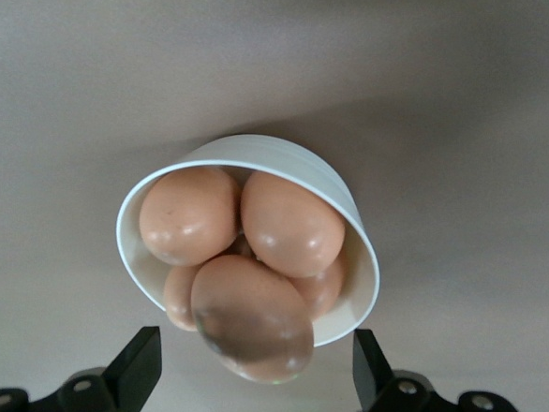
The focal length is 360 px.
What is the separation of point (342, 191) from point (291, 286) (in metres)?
0.048

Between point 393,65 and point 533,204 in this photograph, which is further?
point 533,204

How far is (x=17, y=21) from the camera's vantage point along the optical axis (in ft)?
0.539

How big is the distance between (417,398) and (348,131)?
0.362 feet

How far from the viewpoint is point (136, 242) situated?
0.593 ft

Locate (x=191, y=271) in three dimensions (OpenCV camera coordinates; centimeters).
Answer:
(-4.1, 3.2, 18.1)

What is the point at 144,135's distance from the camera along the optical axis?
0.189 meters

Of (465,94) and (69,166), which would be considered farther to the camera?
(69,166)

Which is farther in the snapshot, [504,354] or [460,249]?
[504,354]

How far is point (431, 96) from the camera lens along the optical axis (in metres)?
0.150

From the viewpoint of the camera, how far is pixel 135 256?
18.2 cm

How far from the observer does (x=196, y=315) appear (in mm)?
160

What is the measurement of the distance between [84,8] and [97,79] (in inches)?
1.20

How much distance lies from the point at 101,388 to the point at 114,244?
0.154 meters

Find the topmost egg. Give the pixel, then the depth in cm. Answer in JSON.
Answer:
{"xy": [251, 316], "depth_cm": 14.7}

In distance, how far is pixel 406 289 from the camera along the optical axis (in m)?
0.224

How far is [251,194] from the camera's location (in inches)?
5.99

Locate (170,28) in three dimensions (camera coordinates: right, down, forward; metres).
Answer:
(-0.044, -0.075, 0.153)
